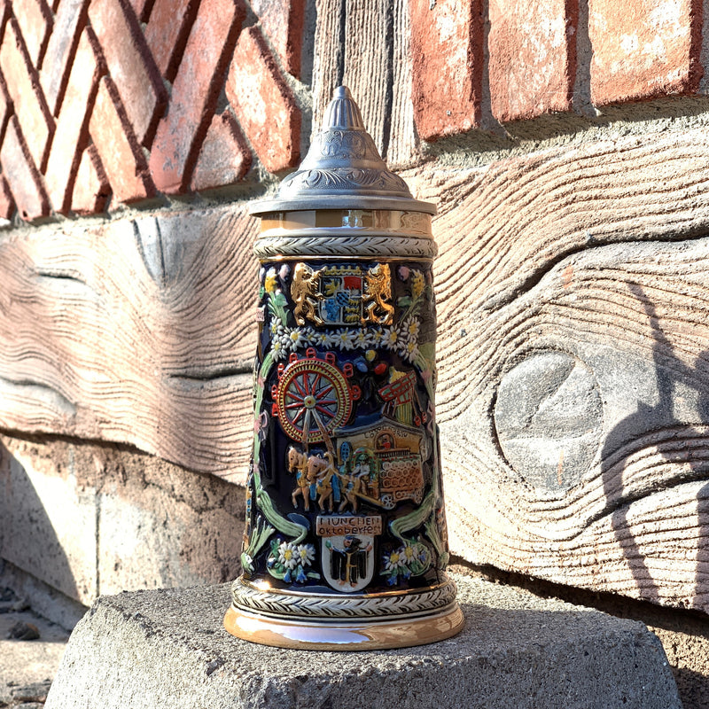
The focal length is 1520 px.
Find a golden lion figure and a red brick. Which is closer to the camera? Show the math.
Golden lion figure: pixel (306, 294), depth ≈ 74.2 cm
Red brick: pixel (73, 123), depth ≈ 125.6 cm
Compare the depths: 74.2 < 125.6
Closer to the camera: golden lion figure
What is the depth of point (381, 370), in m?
0.74
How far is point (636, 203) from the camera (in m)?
0.77
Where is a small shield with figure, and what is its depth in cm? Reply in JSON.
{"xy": [348, 549], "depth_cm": 73.7}
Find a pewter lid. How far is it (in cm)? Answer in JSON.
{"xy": [343, 171], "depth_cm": 75.8}
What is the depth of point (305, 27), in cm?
98.6
